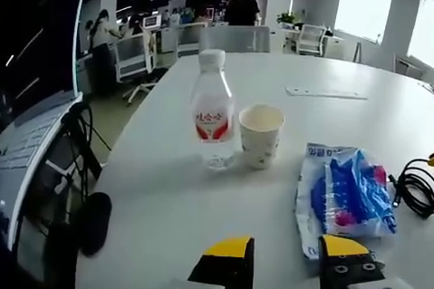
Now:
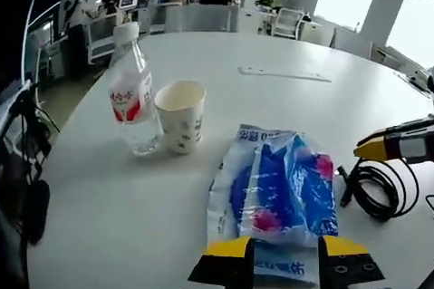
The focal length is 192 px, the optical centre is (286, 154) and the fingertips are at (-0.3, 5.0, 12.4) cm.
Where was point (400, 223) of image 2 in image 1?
out of view
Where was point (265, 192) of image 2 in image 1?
[341, 197]
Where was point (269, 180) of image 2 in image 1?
[342, 188]
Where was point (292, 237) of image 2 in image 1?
[365, 229]
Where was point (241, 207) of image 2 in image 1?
[323, 209]
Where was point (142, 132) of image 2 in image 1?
[223, 149]
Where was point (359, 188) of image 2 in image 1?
[406, 192]
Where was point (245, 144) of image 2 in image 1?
[315, 159]
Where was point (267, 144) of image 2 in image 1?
[334, 159]
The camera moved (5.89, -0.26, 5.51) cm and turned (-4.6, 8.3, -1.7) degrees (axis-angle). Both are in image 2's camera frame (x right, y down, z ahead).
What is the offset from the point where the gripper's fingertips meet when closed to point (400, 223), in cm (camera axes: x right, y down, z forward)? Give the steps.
Match in image 1: out of view, so can't triangulate
Depth by eye ≈ 24.5 cm
Right of the camera ≈ 17.7 cm
Down from the camera ≈ 10.7 cm
From the fingertips = (right, down, depth) − fingertips = (17.7, 10.7, 24.5) − (-0.3, 5.0, 12.4) = (18.0, 5.7, 12.1) cm
Between the fingers? no
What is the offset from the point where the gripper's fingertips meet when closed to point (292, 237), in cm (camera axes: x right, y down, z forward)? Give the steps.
Match in image 1: (365, 229)
Lens distortion: too large to triangulate
Depth by eye ≈ 16.5 cm
Right of the camera ≈ 0.6 cm
Down from the camera ≈ 7.6 cm
From the fingertips = (right, down, depth) − fingertips = (0.6, 7.6, 16.5) − (-0.3, 5.0, 12.4) = (0.9, 2.6, 4.1) cm
Between the fingers? no
